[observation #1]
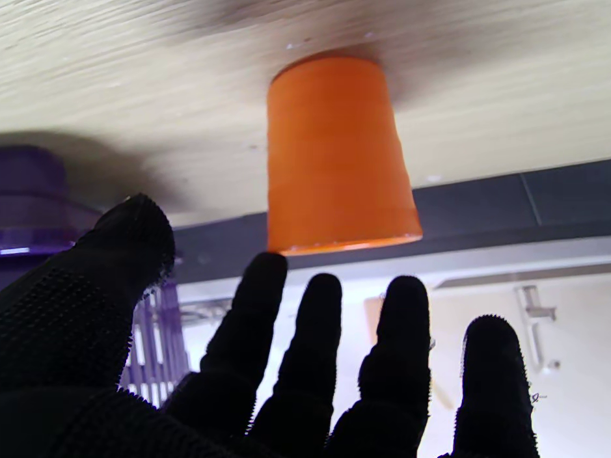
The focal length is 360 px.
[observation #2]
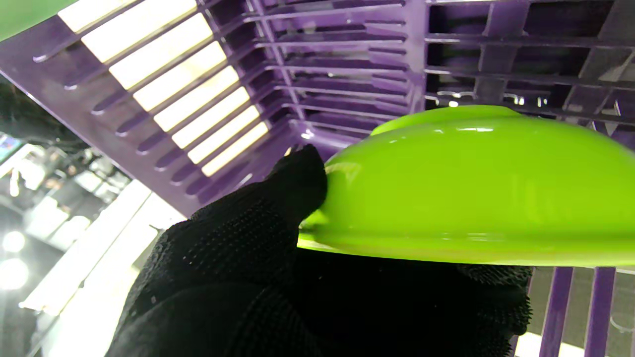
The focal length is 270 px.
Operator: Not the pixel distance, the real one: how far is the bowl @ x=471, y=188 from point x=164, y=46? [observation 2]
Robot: It's about 8.7 inches.
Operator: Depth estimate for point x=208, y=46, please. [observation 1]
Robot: I'd say 5.3 inches.
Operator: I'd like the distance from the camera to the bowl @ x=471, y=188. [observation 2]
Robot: Looks like 2.9 inches.
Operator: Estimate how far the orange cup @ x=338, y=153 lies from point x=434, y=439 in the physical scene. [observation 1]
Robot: Close to 20.7 inches.
